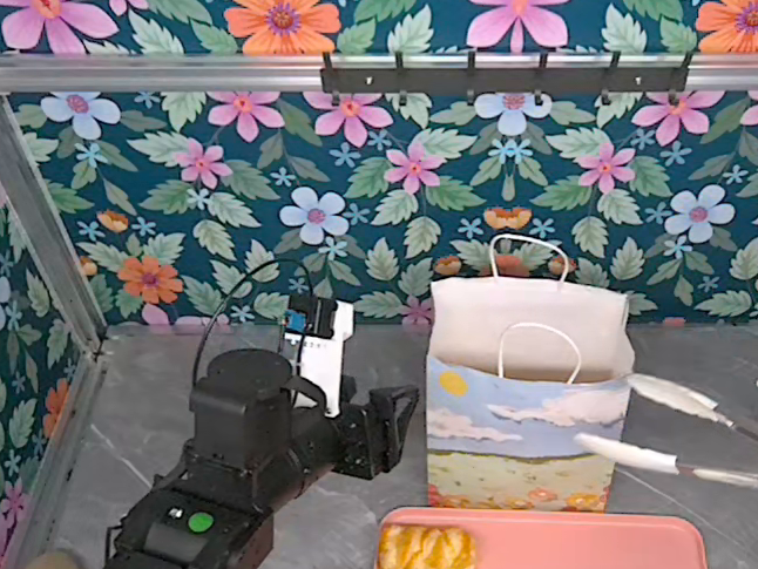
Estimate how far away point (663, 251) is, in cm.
117.0
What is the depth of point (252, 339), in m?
1.237
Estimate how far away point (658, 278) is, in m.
1.205
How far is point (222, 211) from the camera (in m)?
1.118
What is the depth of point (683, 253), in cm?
116.9
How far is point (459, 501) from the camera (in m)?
1.028
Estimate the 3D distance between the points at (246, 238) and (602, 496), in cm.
58.1
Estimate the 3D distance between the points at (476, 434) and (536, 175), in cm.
37.2
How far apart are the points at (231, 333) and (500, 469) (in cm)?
52.0
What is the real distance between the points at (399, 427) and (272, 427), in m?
0.158
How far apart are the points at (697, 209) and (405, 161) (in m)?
0.382
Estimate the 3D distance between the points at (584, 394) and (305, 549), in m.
0.403
